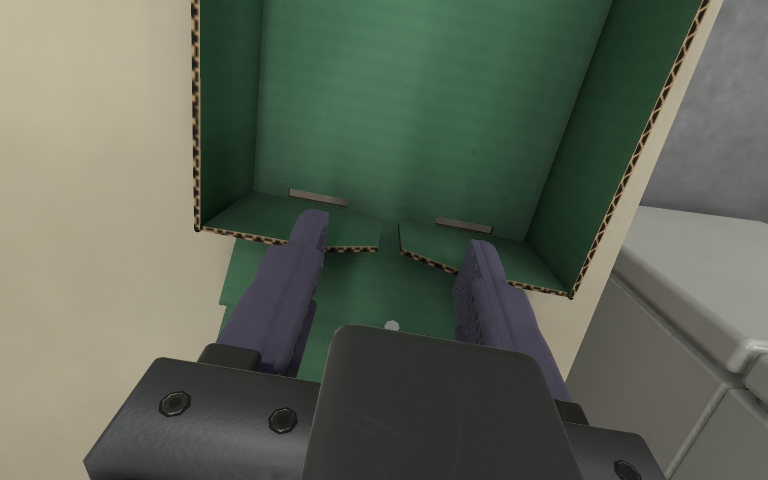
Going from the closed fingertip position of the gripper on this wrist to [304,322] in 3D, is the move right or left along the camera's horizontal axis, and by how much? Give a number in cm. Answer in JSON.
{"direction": "left", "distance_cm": 3.1}

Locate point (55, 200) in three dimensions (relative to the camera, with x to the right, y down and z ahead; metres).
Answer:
(-0.183, -0.022, 0.212)

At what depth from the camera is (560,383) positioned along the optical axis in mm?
95

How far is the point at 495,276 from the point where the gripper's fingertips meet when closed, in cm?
4.4

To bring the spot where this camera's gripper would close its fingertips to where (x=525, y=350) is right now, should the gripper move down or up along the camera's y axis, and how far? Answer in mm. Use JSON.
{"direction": "down", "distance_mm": 24}

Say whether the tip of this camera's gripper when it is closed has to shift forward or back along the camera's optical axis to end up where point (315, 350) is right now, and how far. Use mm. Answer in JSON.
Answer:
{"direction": "forward", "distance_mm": 29}

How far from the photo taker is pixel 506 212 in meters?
0.205

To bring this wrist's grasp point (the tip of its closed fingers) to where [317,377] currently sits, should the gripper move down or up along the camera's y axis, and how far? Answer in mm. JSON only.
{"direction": "down", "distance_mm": 60}

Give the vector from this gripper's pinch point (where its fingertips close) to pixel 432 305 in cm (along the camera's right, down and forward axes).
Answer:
(2.1, 2.9, 4.3)

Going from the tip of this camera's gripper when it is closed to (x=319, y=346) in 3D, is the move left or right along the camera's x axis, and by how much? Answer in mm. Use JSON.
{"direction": "left", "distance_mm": 36}

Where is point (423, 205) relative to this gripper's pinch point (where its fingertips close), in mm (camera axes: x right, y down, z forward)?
(17, -24, 47)

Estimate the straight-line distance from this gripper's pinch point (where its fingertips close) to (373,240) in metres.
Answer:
0.019

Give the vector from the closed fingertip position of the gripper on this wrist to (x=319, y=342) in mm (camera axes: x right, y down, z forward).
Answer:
(-36, 45, 31)

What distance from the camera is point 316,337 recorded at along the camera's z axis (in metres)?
0.190

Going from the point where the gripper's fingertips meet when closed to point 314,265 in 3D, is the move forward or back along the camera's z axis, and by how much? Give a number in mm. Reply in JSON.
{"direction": "back", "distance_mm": 39}

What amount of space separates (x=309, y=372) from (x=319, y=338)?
17 millimetres

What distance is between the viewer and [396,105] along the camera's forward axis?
0.607ft

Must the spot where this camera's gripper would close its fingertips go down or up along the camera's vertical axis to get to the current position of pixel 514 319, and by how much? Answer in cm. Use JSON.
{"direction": "down", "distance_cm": 1.8}
